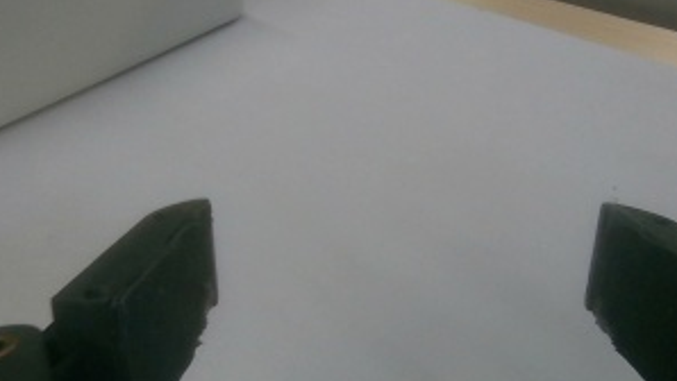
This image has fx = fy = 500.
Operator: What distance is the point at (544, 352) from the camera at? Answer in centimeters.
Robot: 19.6
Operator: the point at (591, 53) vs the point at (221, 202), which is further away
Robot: point at (591, 53)
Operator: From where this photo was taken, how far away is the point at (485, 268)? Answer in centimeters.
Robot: 22.9
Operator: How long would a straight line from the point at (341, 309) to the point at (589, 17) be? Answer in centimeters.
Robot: 37.1
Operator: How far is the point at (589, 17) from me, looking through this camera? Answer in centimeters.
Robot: 43.1
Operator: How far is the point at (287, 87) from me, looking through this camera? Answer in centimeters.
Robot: 35.1
